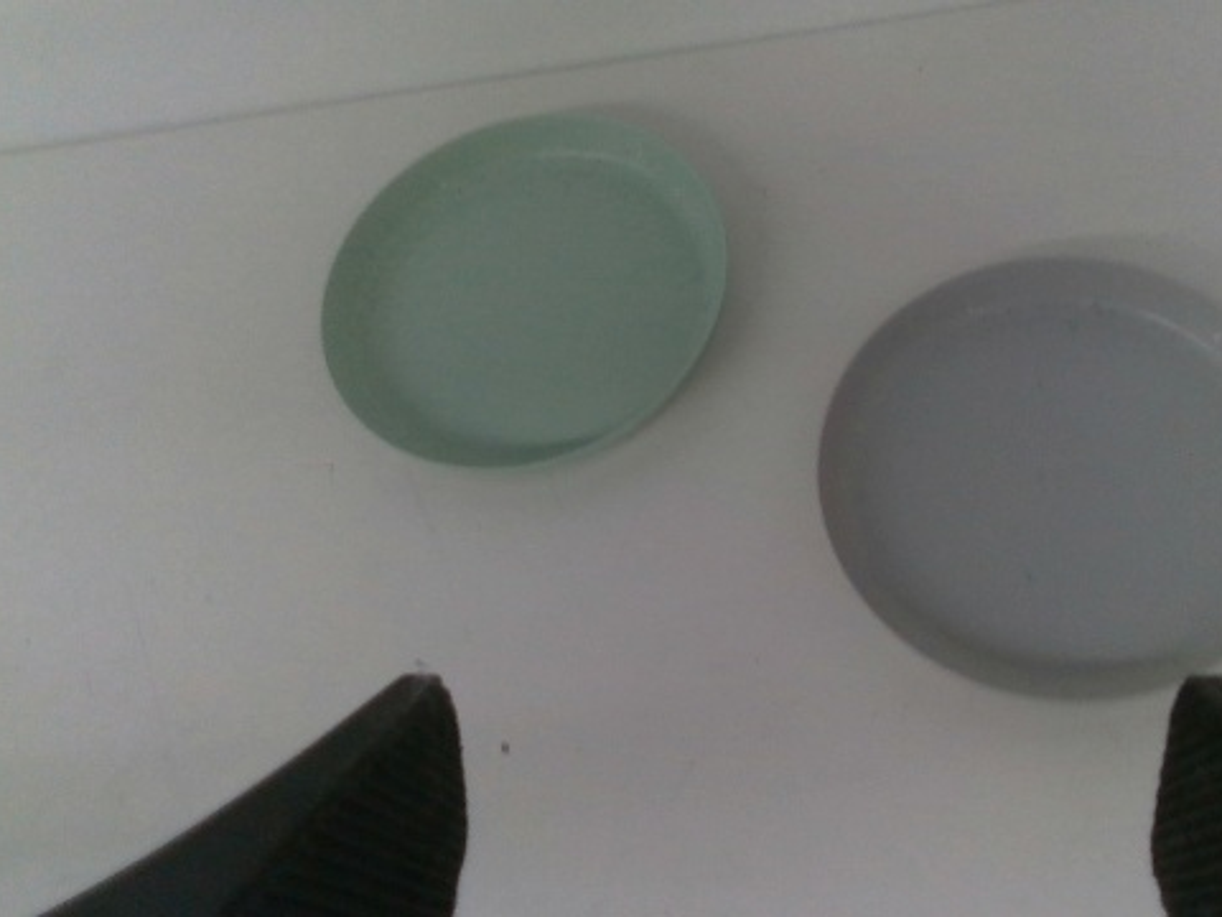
- Depth of the mint green bowl from the viewer?
- about 0.547 m
- Does the mint green bowl measure less than 0.1 m from side to side?
- no
